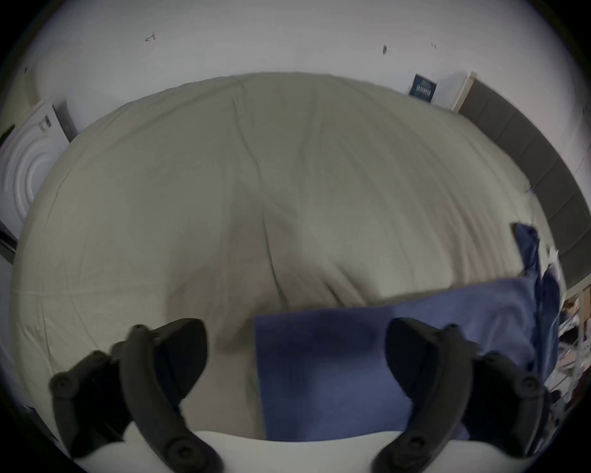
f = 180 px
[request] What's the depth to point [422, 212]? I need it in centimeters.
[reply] 16.0 centimeters, roughly.
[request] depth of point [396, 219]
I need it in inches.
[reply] 5.9 inches, roughly.
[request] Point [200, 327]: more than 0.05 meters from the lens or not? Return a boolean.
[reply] true
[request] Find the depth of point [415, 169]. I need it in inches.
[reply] About 7.8 inches from the camera.
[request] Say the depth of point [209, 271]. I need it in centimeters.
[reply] I'd estimate 11.4 centimeters.
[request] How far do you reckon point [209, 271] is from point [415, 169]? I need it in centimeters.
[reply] Just about 26.3 centimeters.
